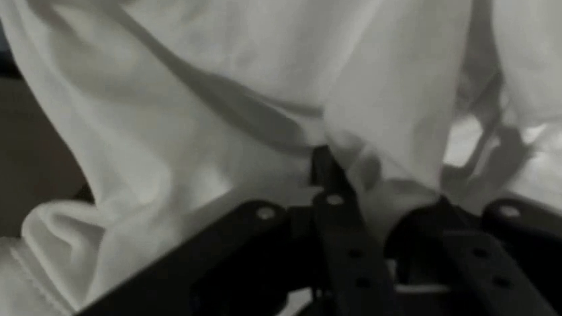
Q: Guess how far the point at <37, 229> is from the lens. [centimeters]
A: 16.9 cm.
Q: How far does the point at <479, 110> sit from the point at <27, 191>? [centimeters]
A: 15.7 cm.
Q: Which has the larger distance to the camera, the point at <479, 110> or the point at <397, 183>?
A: The point at <479, 110>.
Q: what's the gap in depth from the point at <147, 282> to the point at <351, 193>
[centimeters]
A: 3.9 cm.
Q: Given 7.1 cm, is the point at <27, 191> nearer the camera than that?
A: No.
